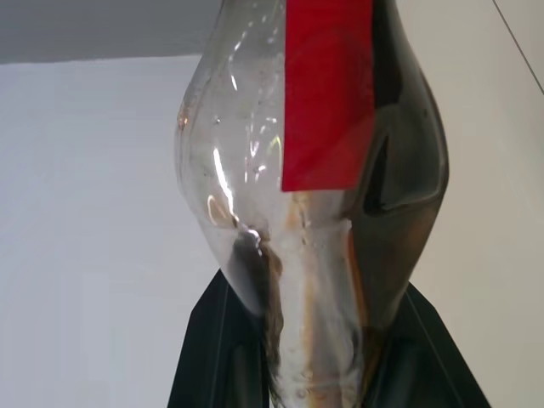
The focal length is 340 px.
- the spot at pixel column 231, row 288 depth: 7.2 cm.
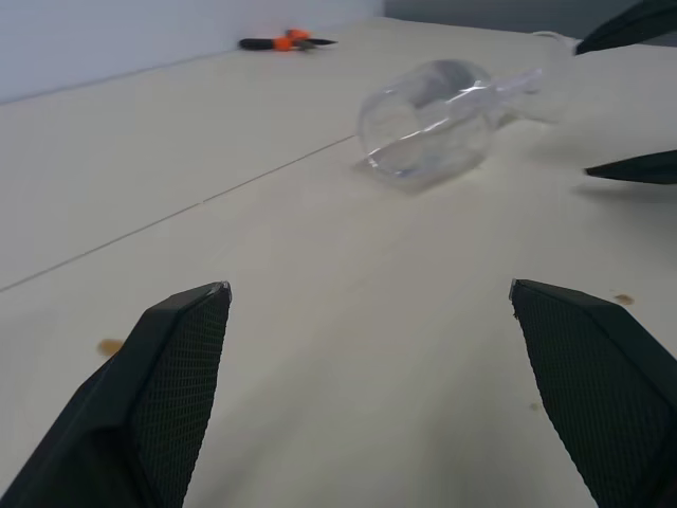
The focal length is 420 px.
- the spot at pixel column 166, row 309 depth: 7.6 cm.
